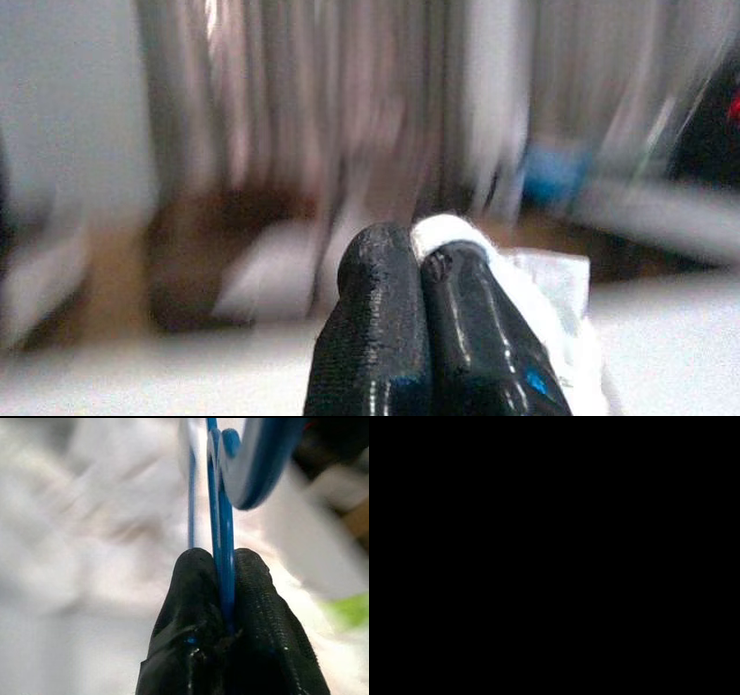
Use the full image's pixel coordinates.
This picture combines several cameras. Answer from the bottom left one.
Measured from the camera, is the spot at pixel [344, 629] farther than the spot at pixel [247, 618]? Answer yes or no. Answer: Yes
Which object has the greater depth, the spot at pixel [223, 541] or the spot at pixel [33, 476]? Answer: The spot at pixel [33, 476]
Tell me the distance between the camera and the spot at pixel [15, 576]. [cm] A rough figure will do. Answer: 19 centimeters
Find the depth of the spot at pixel [63, 584]. [cm] A rough figure will do. Answer: 21 centimeters
what depth is the spot at pixel [120, 526] at
[cm] A rough figure will do. Answer: 25 centimeters
